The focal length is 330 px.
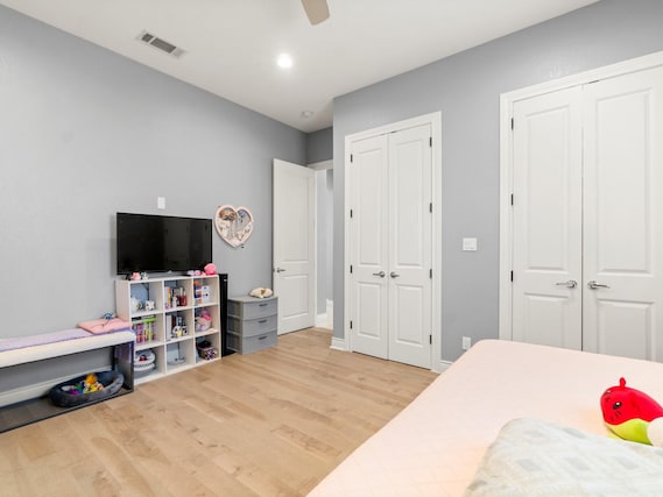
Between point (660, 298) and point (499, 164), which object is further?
point (499, 164)

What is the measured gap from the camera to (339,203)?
3.89 metres

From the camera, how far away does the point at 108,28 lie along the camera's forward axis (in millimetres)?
2604

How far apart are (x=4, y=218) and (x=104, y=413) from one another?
1.59 meters

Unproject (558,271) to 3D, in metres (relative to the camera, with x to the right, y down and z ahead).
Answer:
(1.73, 0.18, 2.62)

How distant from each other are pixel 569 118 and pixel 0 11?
14.0 feet

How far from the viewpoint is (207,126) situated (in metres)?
3.69

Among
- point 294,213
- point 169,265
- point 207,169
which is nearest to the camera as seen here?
point 169,265

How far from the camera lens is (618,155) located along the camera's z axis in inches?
94.9

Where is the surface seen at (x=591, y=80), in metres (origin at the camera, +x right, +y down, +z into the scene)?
(1.88, -1.22, 2.49)

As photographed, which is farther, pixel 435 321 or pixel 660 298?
pixel 435 321

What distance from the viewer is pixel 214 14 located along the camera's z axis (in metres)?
2.47

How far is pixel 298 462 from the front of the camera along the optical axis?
1788 millimetres

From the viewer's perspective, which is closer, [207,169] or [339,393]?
[339,393]

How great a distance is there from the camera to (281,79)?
3464 millimetres

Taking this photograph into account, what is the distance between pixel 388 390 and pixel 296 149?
11.7 ft

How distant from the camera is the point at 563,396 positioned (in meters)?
1.25

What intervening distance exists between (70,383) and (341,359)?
238 centimetres

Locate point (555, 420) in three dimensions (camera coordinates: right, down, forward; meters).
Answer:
(0.70, 0.54, 1.07)

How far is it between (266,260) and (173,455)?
2747mm

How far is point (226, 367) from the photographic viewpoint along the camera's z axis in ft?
10.6

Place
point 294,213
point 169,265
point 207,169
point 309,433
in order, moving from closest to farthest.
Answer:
point 309,433 < point 169,265 < point 207,169 < point 294,213

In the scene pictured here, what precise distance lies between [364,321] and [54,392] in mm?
2743
